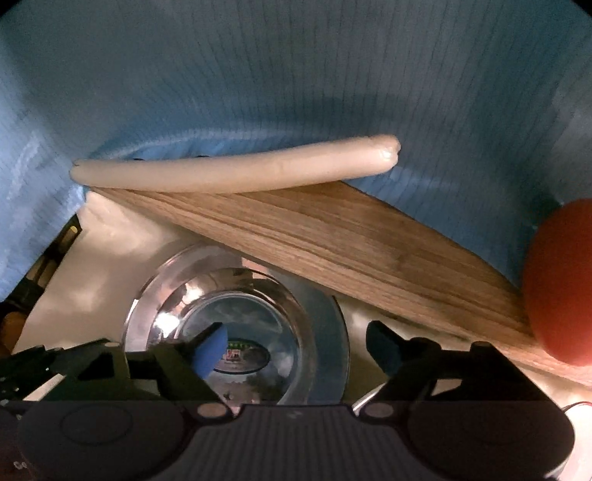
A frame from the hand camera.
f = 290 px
Estimate the camera's range to the wooden board located at (331, 238).
[A] 8.7 centimetres [B] 13.1 centimetres
Answer: B
What's the z-distance of the steel bowl located at (235, 330) from the camera?
[A] 18.0 centimetres [B] 9.7 centimetres [C] 5.2 centimetres [D] 2.8 centimetres
Answer: A
I'm checking: pixel (491, 288) further than 7 centimetres from the camera?
[A] Yes [B] No
Answer: A
Along the viewing direction, how far away is the pale roll located at (235, 169)?
[A] 3.1 centimetres [B] 29.0 centimetres [C] 6.5 centimetres [D] 13.8 centimetres
Answer: D
